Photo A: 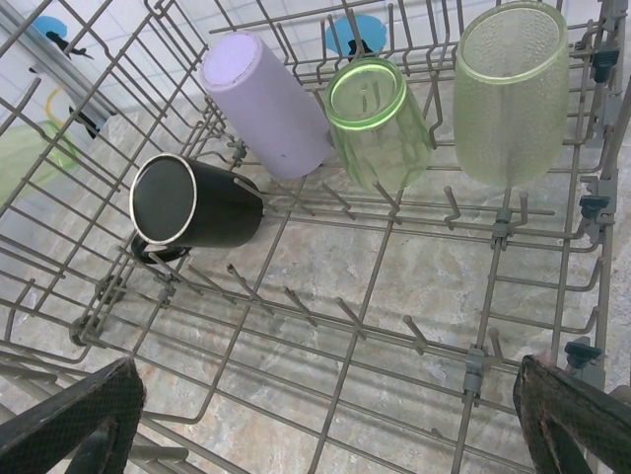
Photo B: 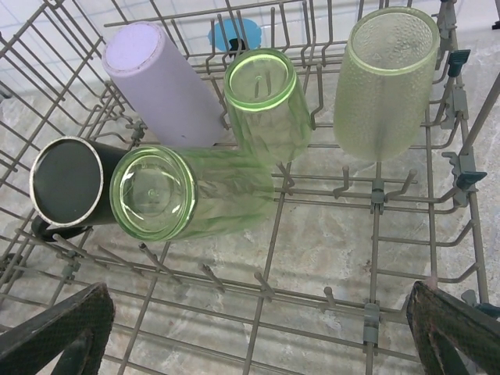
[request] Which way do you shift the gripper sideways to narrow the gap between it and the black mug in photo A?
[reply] left
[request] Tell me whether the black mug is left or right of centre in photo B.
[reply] left
